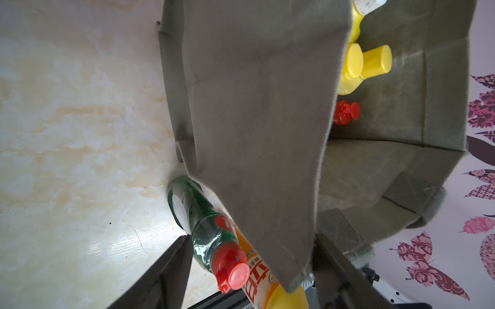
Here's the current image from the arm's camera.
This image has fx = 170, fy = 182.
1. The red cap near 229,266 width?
Approximately 3 centimetres.
